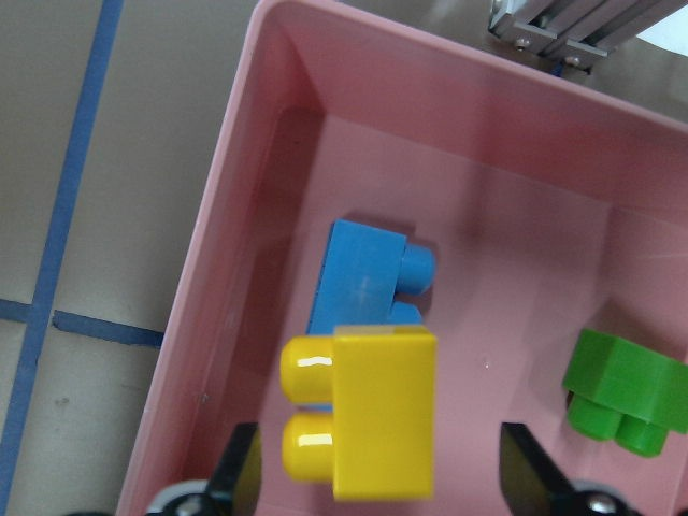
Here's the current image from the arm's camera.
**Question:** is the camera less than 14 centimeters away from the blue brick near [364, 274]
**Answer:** no

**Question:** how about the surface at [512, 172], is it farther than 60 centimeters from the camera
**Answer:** no

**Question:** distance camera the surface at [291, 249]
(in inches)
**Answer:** It's about 11.0 inches away.

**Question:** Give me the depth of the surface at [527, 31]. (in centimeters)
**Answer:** Close to 27.3 centimeters.

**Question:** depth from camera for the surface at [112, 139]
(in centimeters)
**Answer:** The depth is 26.9 centimeters.

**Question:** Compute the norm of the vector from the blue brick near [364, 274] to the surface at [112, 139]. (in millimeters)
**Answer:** It comes to 155 millimeters.

